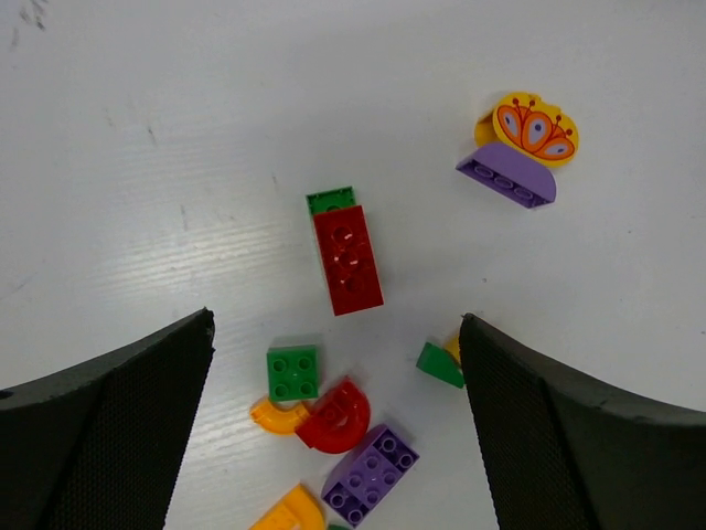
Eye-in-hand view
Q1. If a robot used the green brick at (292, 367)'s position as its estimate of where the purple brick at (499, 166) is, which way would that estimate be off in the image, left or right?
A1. left

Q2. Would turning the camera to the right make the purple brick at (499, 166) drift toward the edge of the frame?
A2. no

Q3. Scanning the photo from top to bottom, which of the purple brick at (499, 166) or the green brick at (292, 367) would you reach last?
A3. the green brick

